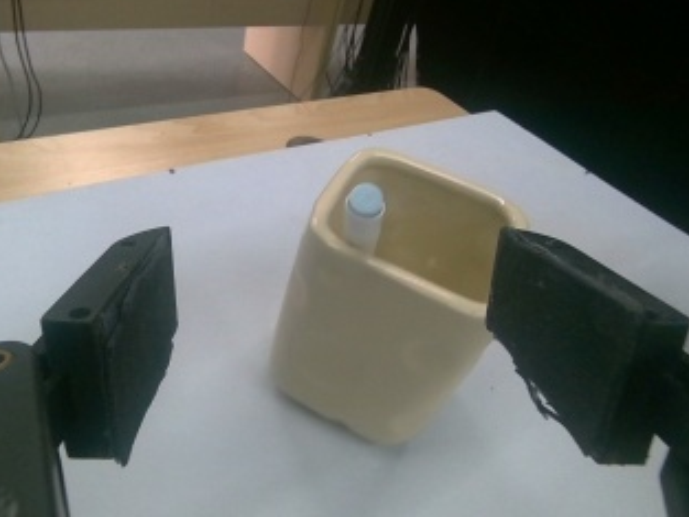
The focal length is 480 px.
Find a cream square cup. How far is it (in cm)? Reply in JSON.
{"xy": [381, 337], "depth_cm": 18.1}
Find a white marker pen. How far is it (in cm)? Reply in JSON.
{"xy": [366, 199], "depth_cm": 14.7}
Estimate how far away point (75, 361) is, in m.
0.067
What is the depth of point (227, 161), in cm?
38.5
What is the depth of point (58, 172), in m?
0.371
